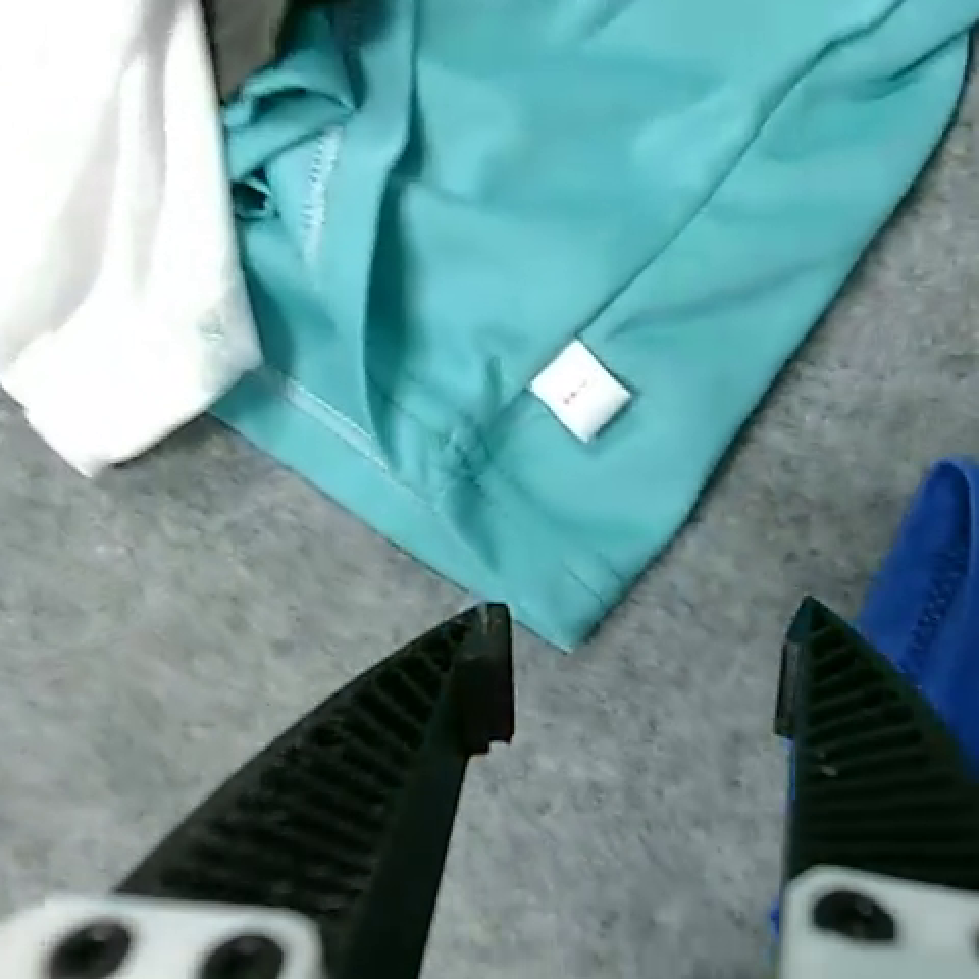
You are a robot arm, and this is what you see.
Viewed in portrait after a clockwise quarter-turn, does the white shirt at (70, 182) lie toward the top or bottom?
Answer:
Top
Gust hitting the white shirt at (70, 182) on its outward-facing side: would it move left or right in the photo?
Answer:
Right
